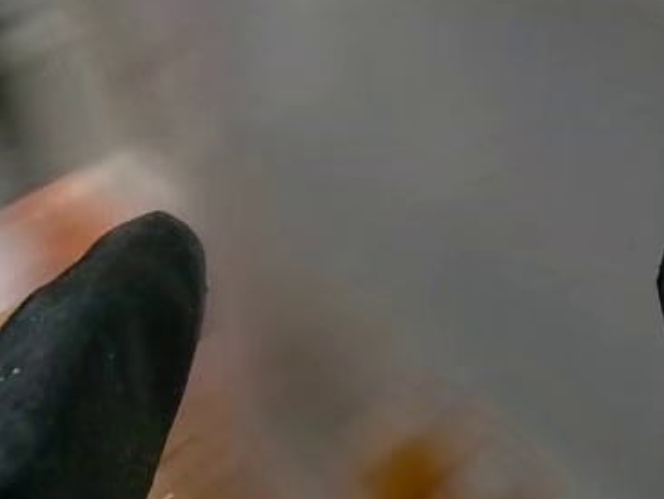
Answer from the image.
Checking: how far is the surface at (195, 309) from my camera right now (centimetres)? I'd estimate 10 centimetres.
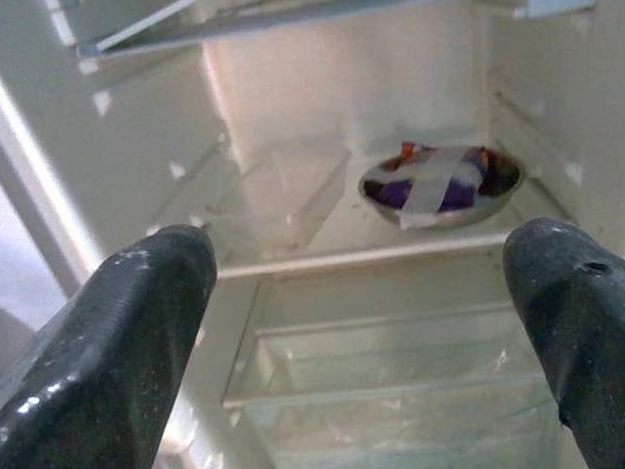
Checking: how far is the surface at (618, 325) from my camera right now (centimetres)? I'd estimate 6 centimetres.
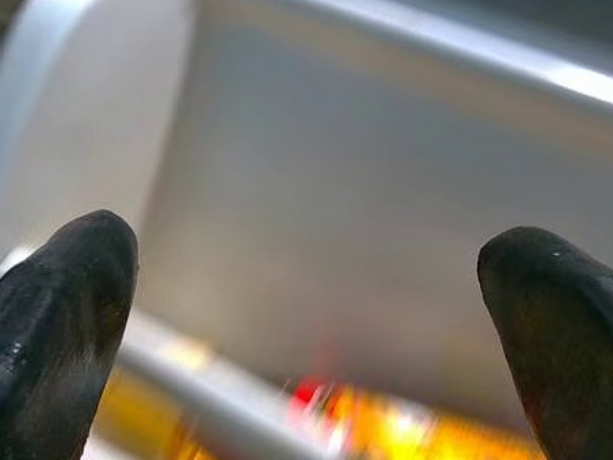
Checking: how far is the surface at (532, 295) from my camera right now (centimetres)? I'd estimate 9 centimetres.
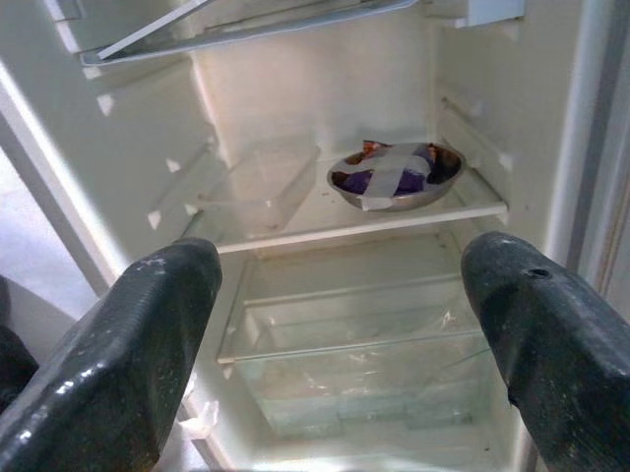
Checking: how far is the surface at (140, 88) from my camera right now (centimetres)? I'd estimate 44 centimetres.
